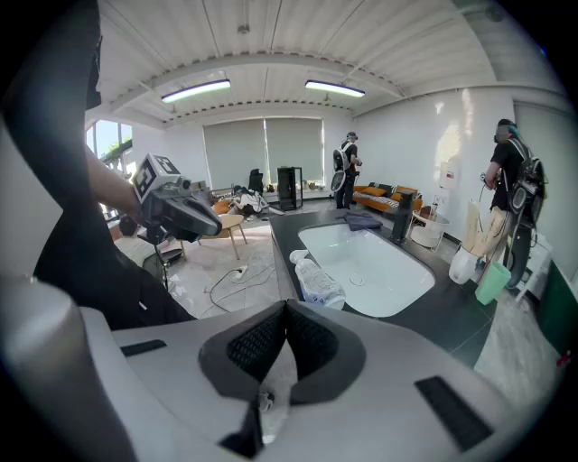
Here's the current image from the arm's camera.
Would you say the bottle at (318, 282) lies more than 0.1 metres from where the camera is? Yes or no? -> Yes.
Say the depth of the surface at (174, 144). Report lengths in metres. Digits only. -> 2.77
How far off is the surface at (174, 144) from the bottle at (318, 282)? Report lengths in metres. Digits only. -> 4.88
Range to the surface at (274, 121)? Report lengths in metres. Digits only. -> 3.23
